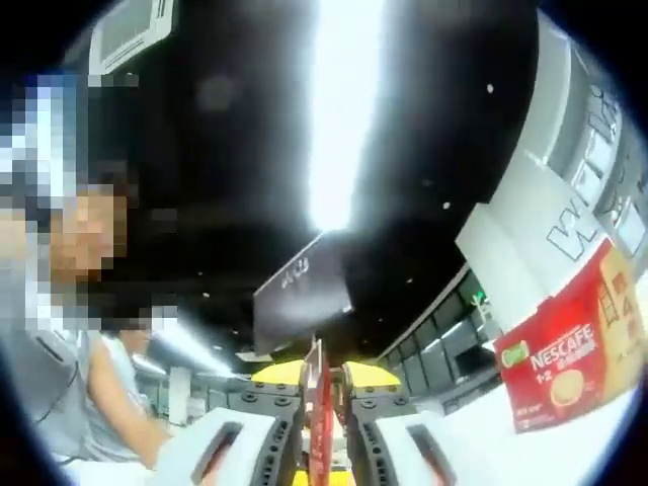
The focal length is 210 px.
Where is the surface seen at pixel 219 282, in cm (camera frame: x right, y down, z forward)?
(-143.8, 28.0, 266.9)

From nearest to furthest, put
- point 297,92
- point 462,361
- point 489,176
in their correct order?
1. point 297,92
2. point 489,176
3. point 462,361

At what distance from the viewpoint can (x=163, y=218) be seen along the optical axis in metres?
1.830

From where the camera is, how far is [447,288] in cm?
354.1

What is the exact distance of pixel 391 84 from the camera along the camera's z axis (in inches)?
47.99

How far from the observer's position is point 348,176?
1.778 m

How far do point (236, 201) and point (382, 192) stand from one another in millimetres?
1447

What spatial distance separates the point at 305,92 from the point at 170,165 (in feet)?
4.423

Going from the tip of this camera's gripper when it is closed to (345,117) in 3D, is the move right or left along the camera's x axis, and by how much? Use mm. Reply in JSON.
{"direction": "right", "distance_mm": 147}

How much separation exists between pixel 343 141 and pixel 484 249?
2.061 metres

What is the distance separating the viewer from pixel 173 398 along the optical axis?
3370mm

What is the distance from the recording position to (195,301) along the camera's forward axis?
9.440 ft

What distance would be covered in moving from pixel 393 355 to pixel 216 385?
4.606 metres

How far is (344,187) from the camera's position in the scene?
1794mm

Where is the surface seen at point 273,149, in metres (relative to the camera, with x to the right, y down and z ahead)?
(-0.425, -0.946, 1.579)

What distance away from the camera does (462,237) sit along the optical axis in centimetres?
247.5

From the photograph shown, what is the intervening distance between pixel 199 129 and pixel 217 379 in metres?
5.402

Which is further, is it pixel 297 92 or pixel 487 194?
pixel 487 194

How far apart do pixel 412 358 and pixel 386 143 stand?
14.969 feet

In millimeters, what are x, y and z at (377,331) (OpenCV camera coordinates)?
(1119, 1480, 4334)

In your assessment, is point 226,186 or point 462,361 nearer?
point 226,186

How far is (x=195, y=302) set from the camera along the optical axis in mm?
2888

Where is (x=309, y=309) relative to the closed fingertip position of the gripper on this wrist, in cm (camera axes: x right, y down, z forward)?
(-6.6, 11.1, 62.2)

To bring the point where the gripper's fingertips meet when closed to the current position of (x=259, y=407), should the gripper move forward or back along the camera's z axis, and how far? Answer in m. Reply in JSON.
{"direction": "back", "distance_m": 0.068}

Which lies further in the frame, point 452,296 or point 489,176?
point 452,296

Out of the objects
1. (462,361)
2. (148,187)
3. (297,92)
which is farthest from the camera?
(462,361)

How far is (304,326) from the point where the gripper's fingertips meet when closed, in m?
0.645
